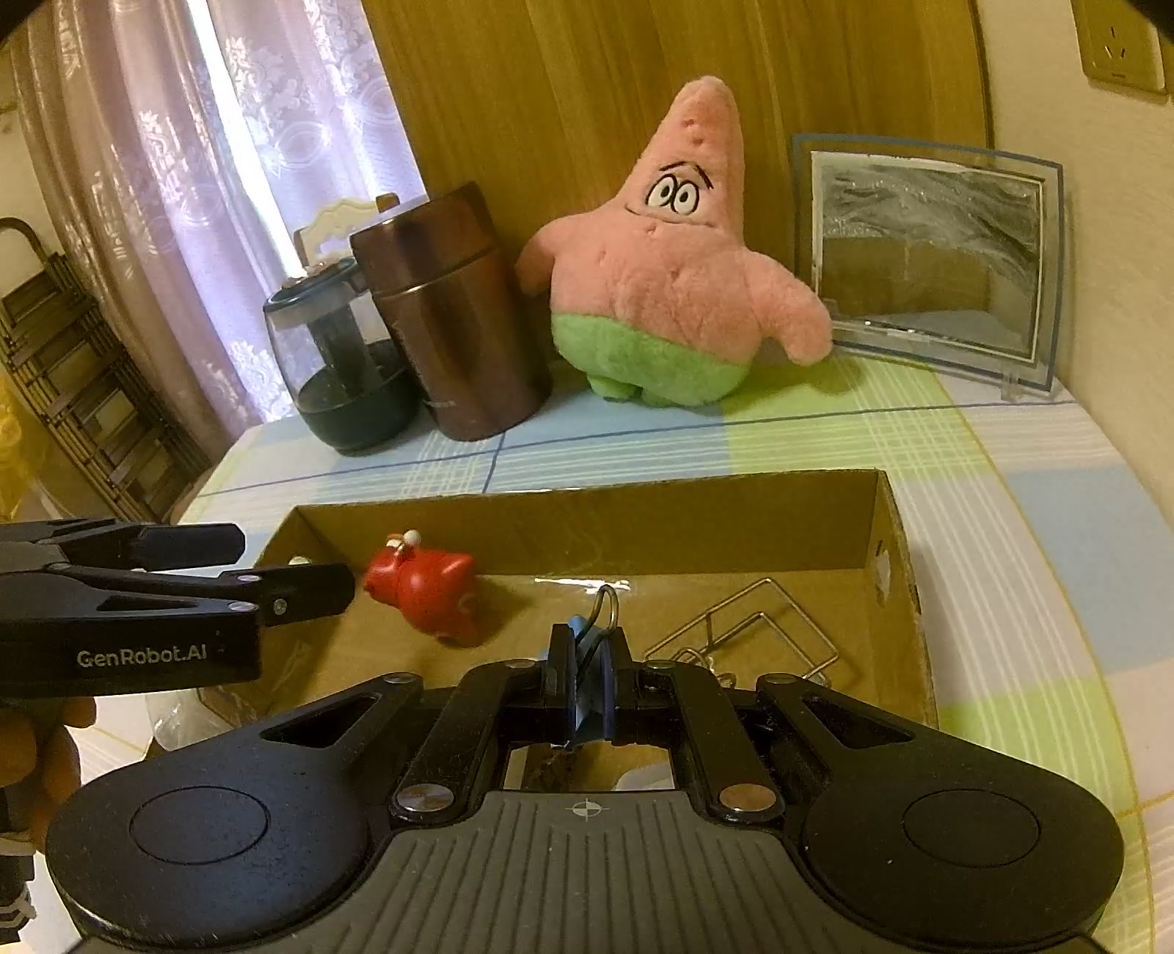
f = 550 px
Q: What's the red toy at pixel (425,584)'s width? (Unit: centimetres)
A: 4.2 centimetres.
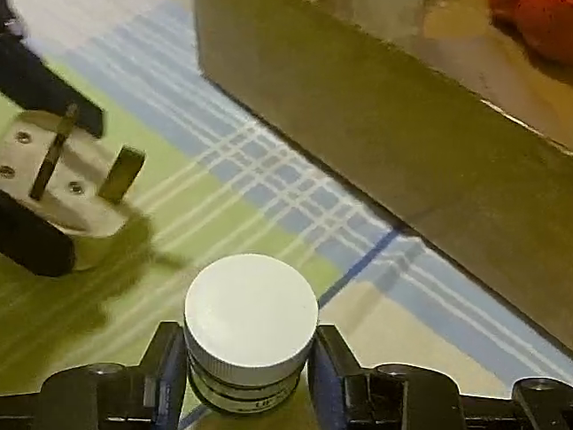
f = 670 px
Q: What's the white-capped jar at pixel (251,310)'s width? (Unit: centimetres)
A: 2.5 centimetres.
